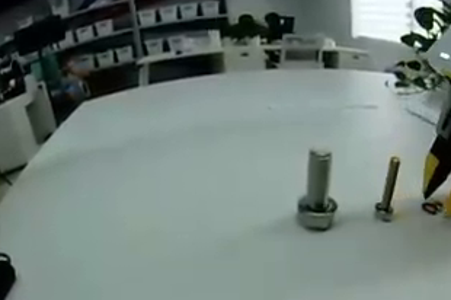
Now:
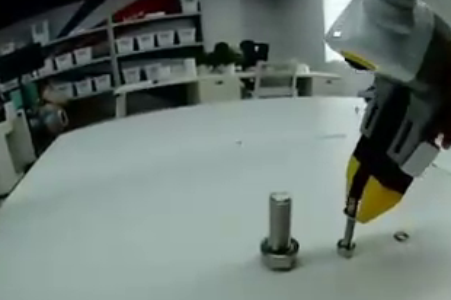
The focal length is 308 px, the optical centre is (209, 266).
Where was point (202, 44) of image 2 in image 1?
[226, 16]
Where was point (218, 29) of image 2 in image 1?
[242, 2]
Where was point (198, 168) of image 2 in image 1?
[227, 130]
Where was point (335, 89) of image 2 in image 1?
[362, 64]
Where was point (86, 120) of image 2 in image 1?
[109, 89]
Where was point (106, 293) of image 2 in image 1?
[134, 249]
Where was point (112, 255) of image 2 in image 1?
[140, 212]
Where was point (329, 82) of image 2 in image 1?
[356, 57]
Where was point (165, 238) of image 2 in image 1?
[195, 195]
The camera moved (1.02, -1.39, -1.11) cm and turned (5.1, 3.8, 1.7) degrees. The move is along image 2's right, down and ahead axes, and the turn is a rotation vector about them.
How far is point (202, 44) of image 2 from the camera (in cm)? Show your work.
In image 1: (226, 16)
Lens distortion: too large to triangulate
Depth by eye ≈ 422.5 cm
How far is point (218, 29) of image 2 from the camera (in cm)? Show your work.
In image 1: (242, 2)
Lens distortion: too large to triangulate
Depth by eye ≈ 408.8 cm
